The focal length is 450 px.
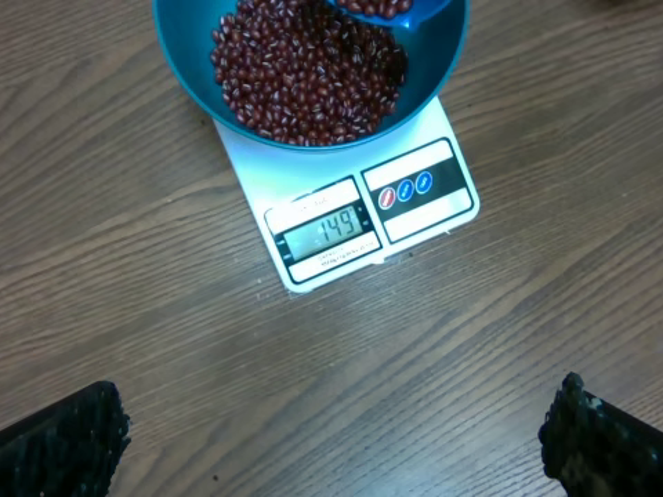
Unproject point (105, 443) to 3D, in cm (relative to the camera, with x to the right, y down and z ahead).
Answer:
(-4.5, 3.9, 9.0)

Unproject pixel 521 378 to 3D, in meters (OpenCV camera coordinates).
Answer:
(0.143, 0.098, 0.331)

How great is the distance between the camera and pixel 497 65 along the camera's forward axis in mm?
345

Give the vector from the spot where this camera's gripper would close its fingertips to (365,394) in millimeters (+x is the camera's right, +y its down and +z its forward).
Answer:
(23, 72, 232)

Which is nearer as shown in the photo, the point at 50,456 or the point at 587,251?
the point at 50,456

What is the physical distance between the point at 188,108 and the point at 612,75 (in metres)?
0.331

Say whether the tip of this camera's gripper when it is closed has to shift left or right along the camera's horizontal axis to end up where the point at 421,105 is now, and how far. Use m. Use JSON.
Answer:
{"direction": "right", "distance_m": 0.046}

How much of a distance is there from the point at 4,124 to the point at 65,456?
341mm

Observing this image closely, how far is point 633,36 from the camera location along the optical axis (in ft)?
1.147

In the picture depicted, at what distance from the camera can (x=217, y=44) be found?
290 millimetres

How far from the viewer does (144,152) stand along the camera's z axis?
1.091 feet

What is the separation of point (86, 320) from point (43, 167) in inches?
4.57

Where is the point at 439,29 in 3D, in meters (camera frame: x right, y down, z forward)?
(0.066, -0.133, 0.269)

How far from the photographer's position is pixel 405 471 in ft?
1.064

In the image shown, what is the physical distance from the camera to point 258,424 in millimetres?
323

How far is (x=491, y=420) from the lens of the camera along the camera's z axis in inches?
12.93

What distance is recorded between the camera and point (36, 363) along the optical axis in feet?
1.054

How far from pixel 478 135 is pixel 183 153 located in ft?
0.731

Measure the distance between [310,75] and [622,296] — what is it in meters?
0.284

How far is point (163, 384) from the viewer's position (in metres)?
0.323

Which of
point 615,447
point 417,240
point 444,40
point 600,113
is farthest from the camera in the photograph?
point 600,113

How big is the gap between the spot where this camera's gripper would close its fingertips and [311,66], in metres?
0.236

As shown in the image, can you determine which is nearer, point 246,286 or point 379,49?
point 379,49

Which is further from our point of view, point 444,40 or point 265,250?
point 265,250

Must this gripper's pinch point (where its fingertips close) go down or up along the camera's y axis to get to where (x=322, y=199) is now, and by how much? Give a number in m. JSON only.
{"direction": "up", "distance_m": 0.068}

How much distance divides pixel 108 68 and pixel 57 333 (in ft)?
0.647

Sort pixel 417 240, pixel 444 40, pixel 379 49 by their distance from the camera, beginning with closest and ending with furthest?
pixel 444 40 → pixel 379 49 → pixel 417 240
